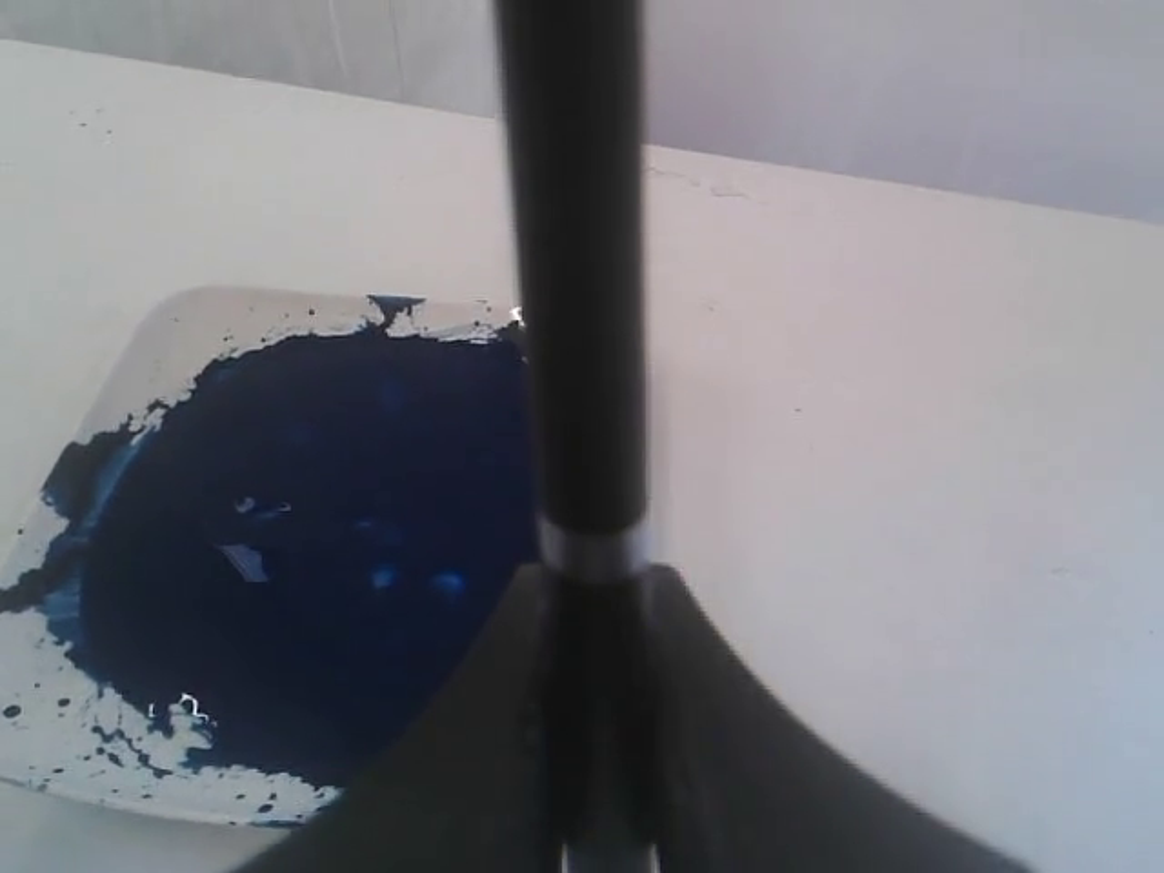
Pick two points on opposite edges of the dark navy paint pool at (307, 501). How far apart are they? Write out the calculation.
Actual span ≈ 19.9 cm
Endpoints: (140, 706), (439, 342)
Span in pixels = √((439 − 140)² + (706 − 342)²) = 471 px
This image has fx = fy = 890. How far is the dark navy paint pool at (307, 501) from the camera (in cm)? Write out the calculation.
Distance from the camera = focal length × actual span ÷ span in pixels = 890 × 19.9 ÷ 471 = 37.6 cm
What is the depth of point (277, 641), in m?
0.339
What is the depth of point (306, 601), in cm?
35.0
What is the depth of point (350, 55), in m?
0.669
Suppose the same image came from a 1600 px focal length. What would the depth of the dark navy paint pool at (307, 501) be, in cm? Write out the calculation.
Distance from the camera = focal length × actual span ÷ span in pixels = 1600 × 19.9 ÷ 471 = 67.6 cm
